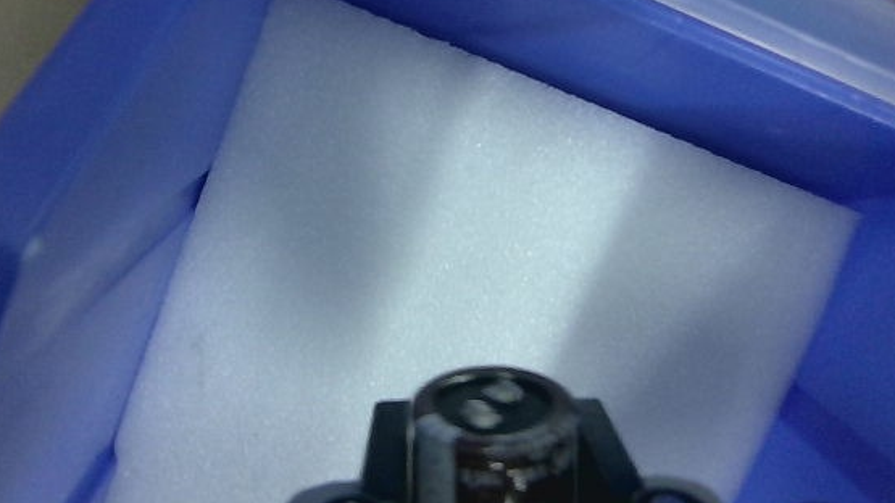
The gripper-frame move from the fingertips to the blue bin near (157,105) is six centimetres left, seven centimetres up and one centimetre back.
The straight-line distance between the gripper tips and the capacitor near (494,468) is four centimetres.
